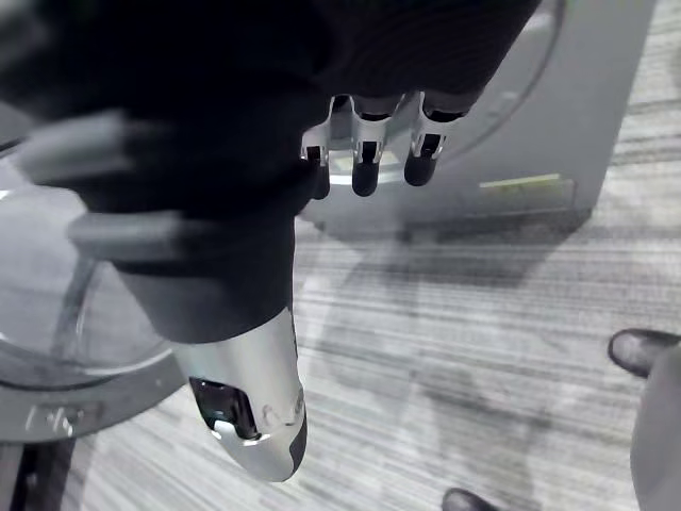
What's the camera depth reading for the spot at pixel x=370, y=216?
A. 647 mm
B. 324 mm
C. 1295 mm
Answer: A. 647 mm
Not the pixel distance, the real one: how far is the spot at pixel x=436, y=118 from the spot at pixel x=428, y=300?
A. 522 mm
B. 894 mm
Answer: A. 522 mm
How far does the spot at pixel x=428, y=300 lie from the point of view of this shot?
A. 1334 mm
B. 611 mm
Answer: B. 611 mm
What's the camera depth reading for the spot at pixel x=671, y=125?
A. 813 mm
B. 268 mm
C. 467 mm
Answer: C. 467 mm
